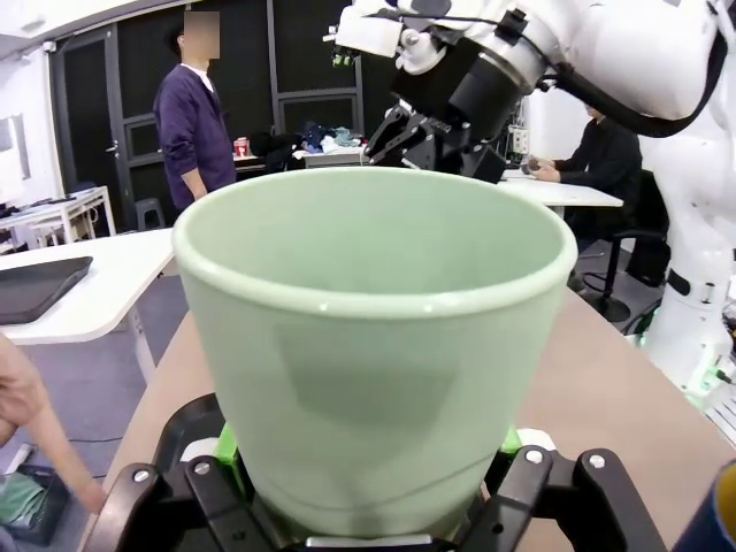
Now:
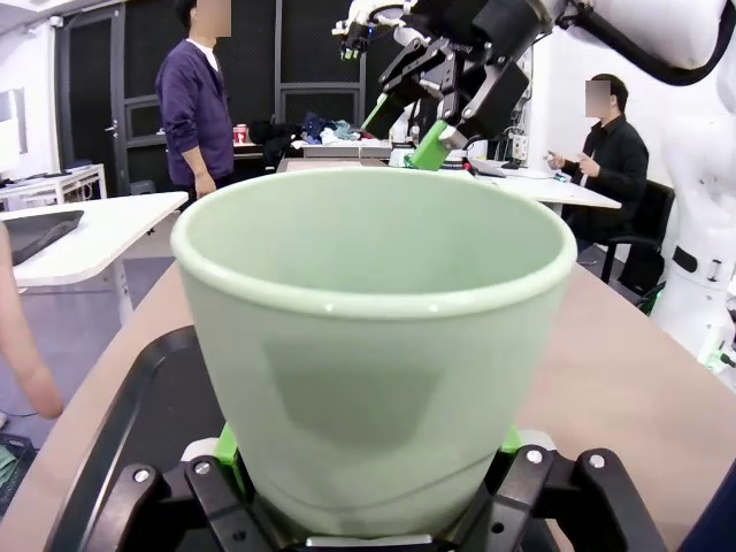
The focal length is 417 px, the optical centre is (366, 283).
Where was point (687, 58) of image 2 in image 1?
[670, 111]
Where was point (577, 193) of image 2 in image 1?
[578, 194]
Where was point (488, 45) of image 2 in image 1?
[466, 125]
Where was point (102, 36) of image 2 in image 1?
[97, 57]
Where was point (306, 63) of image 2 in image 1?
[301, 72]
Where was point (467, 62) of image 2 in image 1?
[447, 145]
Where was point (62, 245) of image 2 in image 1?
[75, 295]
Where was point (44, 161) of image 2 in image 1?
[48, 186]
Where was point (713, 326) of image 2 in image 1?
[708, 344]
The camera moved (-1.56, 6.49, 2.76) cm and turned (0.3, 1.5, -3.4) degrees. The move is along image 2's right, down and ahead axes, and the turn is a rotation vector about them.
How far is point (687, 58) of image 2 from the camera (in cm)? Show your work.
In image 1: (670, 111)
Lens distortion: too large to triangulate
Depth by eye ≈ 23.8 cm
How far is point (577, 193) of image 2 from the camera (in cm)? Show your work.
In image 1: (578, 194)
Lens distortion: too large to triangulate
Depth by eye ≈ 175.5 cm
